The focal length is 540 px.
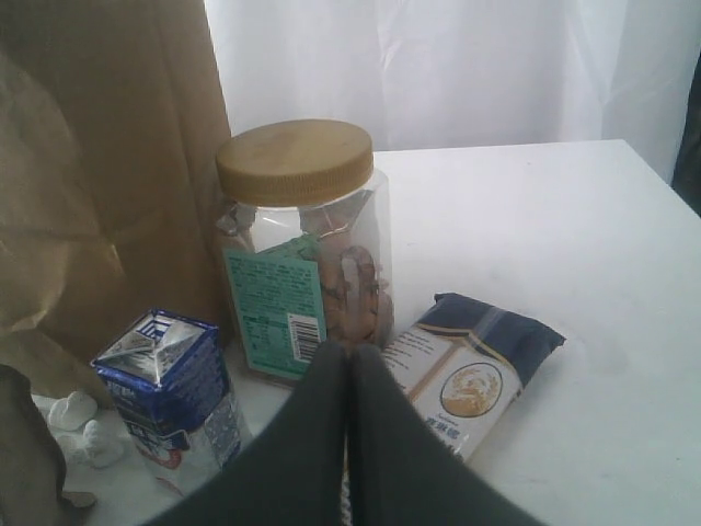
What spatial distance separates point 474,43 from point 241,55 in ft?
1.093

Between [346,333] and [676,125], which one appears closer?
[346,333]

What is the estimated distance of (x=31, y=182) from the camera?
308 millimetres

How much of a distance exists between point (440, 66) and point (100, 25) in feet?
1.878

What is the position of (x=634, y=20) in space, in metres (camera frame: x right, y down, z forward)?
(0.373, -0.287, 0.713)

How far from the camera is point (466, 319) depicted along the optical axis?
15.17 inches

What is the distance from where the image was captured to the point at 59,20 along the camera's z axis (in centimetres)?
27.2

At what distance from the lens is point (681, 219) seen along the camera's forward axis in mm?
534

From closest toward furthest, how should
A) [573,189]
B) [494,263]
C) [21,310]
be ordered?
[21,310], [494,263], [573,189]

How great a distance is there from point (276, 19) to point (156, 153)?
0.507 meters

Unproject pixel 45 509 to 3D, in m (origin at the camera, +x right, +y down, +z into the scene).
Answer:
(-0.159, 0.141, 0.284)

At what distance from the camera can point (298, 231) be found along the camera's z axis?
320 mm

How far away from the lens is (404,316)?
444mm

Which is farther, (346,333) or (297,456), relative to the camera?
(346,333)

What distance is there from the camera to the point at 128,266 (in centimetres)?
34.4

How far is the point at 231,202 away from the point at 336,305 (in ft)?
0.306

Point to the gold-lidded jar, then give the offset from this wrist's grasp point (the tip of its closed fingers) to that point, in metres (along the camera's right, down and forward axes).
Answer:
[301,242], offset (-0.028, -0.030, 0.202)

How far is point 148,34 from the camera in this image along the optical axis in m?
0.297
